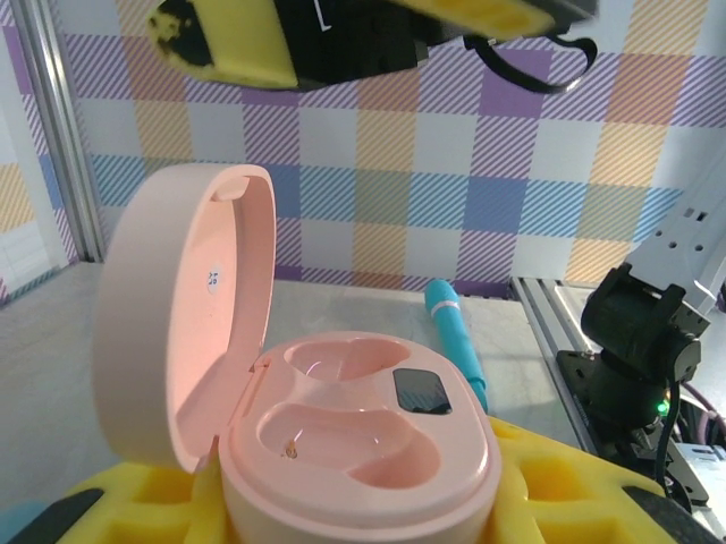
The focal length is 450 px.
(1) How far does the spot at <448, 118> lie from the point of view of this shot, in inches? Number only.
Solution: 25.4
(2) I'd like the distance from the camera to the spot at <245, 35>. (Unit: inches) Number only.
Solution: 6.8
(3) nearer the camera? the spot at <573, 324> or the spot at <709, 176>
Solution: spot at <709, 176>
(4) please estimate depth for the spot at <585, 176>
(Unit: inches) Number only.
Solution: 25.9
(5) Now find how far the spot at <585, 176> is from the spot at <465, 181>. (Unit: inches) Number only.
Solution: 6.9
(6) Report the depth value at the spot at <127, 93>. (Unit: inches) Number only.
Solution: 26.9
